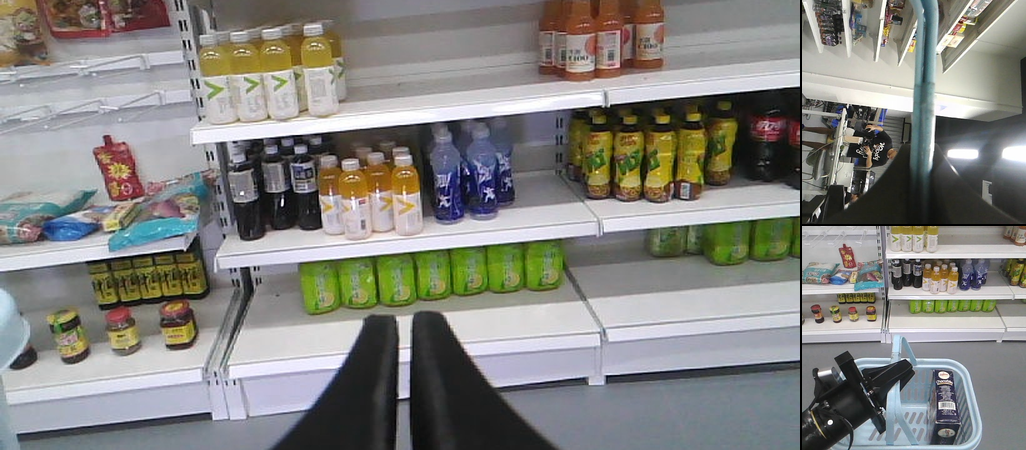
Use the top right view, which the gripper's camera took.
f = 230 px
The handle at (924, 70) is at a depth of 0.09 m.
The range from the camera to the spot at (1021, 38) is 2.83 m.
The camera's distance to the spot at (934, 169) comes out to 0.09 m.
